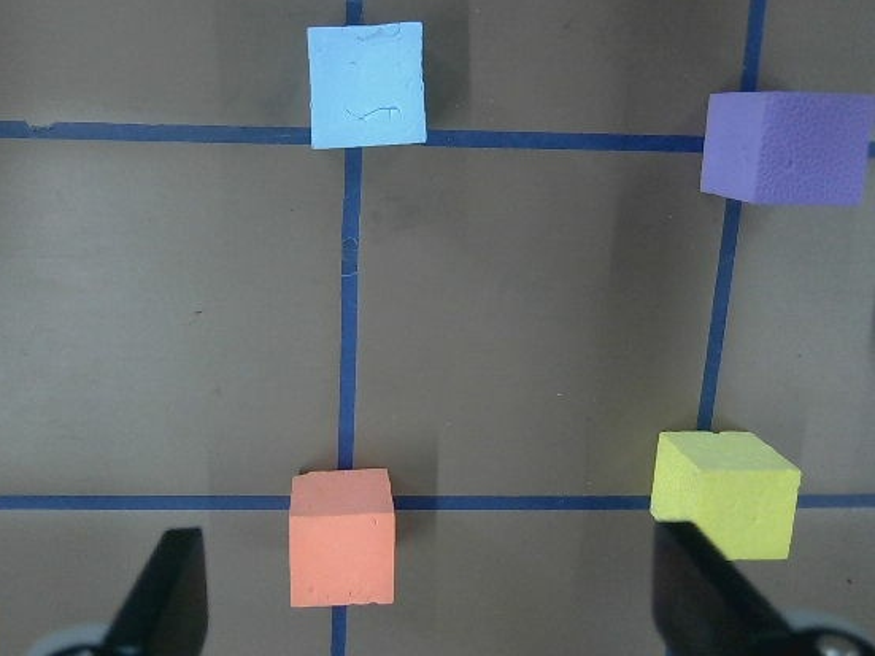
Zoomed in at the top of this image and scrolling down, which of the purple cube at column 777, row 146 or the yellow cube at column 724, row 482 comes into view first?
the purple cube
If the arm is centered on the yellow cube at column 724, row 482 and needs to be centered on the top block at column 364, row 67, does it move left or right in the camera view?
left
Suppose the gripper picks items starting from the bottom of the frame and working up. Which of the yellow cube at column 724, row 482 or the purple cube at column 777, row 146 does it pick second?
the purple cube
Would swinging the camera left bring the yellow cube at column 724, row 482 closer to the middle of the image?
no
Suppose the camera faces due south. Is the top block at column 364, row 67 on the west or east side of the purple cube at column 777, row 146?
east
